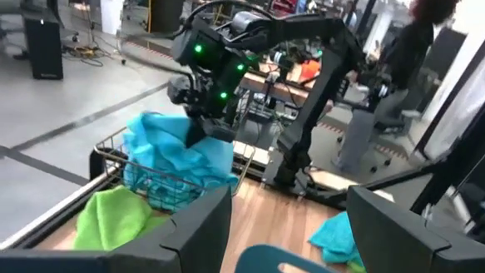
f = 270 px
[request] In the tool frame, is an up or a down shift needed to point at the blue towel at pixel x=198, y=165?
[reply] Down
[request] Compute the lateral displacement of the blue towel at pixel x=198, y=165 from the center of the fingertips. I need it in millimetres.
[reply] Left by 149 mm
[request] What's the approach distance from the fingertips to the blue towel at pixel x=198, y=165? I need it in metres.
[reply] Roughly 0.396 m
